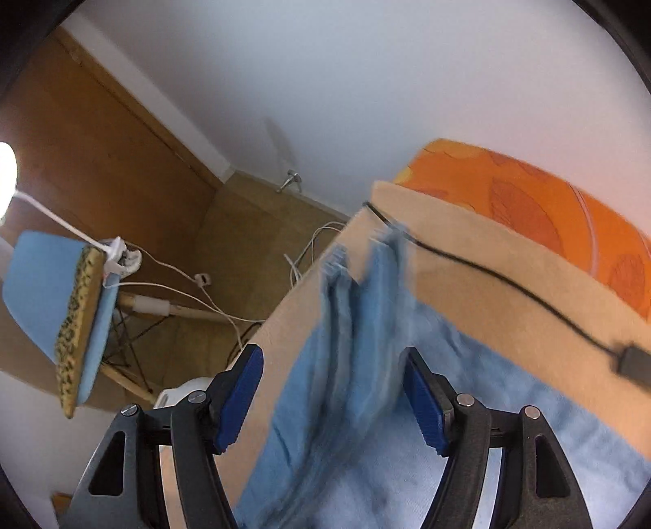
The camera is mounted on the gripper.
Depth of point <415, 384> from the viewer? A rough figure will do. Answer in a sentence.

Seen from the camera, point <415, 384> lies at a depth of 0.09 m.

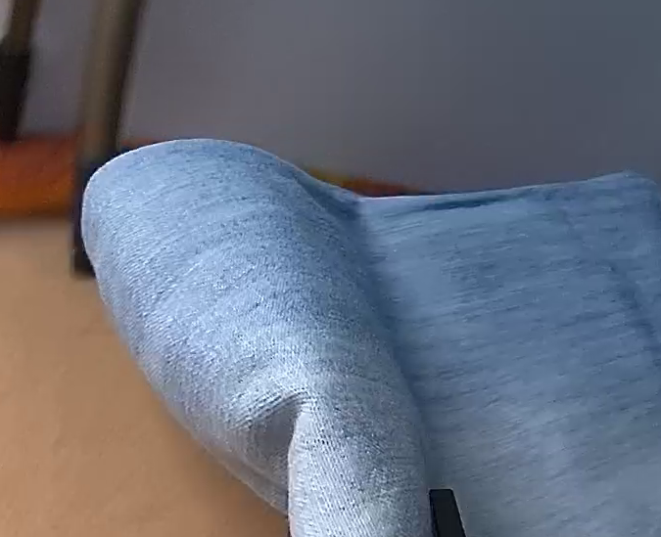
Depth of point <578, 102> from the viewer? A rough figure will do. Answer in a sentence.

Seen from the camera, point <578, 102> lies at a depth of 0.35 m.

